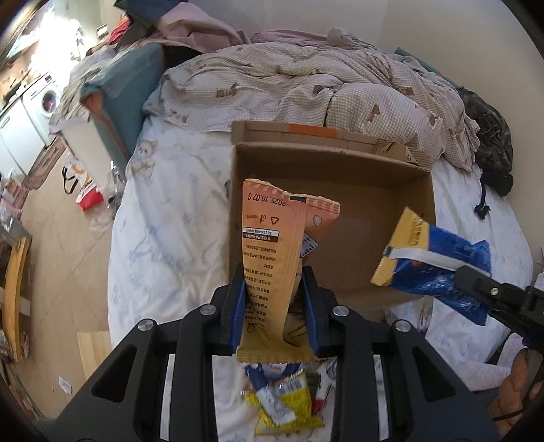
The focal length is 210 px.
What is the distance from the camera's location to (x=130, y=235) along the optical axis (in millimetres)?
314

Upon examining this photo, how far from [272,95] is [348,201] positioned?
0.388 meters

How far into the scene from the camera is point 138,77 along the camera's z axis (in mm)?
388

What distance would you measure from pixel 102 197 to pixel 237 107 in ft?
2.841

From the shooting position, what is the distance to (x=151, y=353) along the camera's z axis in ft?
0.175

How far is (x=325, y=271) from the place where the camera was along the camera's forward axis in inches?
11.91

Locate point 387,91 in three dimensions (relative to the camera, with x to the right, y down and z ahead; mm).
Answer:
(286, -317, 396)

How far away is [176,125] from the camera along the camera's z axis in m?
0.461

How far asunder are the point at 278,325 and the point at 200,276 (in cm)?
23.0

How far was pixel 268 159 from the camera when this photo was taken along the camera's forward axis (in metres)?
0.250

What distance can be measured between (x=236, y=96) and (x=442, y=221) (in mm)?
624

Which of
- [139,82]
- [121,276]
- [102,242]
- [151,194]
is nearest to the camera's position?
[121,276]

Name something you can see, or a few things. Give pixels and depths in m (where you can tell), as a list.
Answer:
- checked quilt (306, 82): 0.479 m
- open cardboard box (360, 170): 0.271 m
- dark garment (490, 139)
- orange snack packet (272, 245): 0.098 m
- wooden floor (68, 238)

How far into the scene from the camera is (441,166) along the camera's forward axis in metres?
0.486

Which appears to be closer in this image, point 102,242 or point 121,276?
point 121,276

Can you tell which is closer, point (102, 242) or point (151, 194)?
point (151, 194)

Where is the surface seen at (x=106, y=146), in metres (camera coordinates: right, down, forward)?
(-0.408, -0.175, 0.370)

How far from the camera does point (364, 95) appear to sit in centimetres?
40.4
